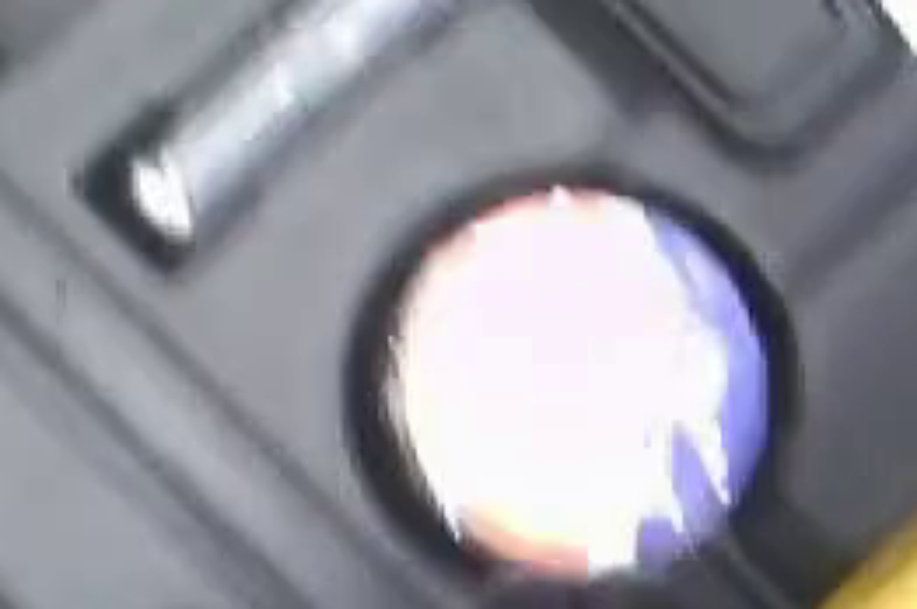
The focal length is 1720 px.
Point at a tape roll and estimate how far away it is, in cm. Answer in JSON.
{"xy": [575, 376], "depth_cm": 23.8}
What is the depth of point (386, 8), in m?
0.243
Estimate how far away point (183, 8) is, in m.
0.242
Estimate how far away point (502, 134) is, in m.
0.242
